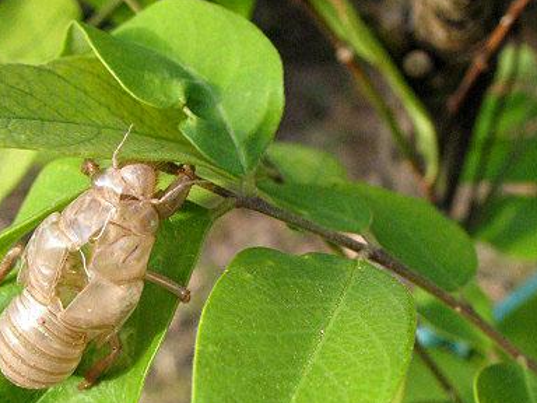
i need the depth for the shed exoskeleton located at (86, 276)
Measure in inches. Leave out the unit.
6.2
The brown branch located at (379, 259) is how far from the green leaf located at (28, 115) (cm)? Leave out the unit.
4.3
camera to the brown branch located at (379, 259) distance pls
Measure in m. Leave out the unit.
0.150
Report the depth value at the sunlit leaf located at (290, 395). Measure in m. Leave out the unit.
0.131
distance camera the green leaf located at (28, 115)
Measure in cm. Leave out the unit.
13.8
